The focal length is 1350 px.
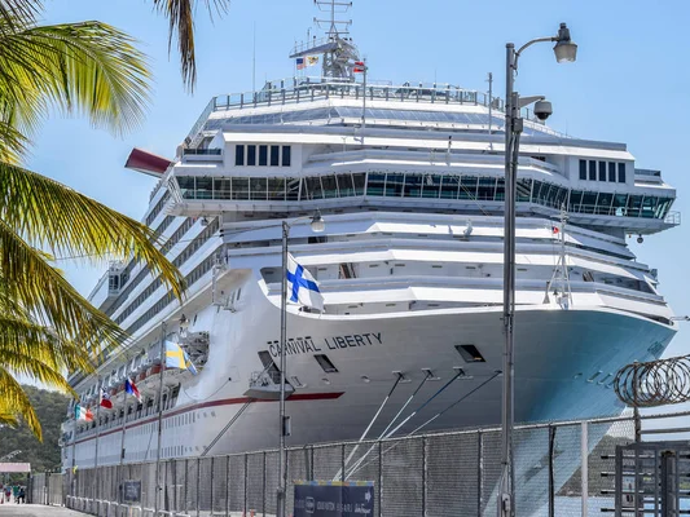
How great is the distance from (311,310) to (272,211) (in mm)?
6249

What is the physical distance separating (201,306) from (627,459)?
33.6 meters

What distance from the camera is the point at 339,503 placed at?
2041 cm

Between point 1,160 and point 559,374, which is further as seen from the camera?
point 559,374

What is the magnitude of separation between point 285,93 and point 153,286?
13.7 meters

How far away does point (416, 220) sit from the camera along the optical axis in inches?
1548

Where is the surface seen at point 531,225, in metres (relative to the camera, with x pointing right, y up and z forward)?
(5.44, 0.96, 39.57)

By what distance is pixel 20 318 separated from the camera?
22375 millimetres

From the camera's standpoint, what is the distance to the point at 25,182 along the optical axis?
47.2 ft

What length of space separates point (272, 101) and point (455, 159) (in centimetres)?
1305

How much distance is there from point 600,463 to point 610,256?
26.7 metres

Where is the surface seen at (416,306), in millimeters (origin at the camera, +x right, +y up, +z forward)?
(1884, -1285, 35869)

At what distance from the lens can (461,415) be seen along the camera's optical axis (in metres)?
36.1

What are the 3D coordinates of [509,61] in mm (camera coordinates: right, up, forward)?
(2143, 2573, 17683)

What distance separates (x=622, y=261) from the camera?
1606 inches

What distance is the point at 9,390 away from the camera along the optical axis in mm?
22669

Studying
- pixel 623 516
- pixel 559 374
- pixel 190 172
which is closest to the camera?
pixel 623 516

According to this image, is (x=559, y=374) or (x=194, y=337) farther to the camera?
(x=194, y=337)

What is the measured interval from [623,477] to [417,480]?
5.91m

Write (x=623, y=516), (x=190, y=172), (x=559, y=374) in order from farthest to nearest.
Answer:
1. (x=190, y=172)
2. (x=559, y=374)
3. (x=623, y=516)

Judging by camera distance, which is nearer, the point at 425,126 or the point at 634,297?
the point at 634,297

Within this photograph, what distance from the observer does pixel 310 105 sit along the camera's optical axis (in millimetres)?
50613

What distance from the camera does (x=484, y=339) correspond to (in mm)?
33982
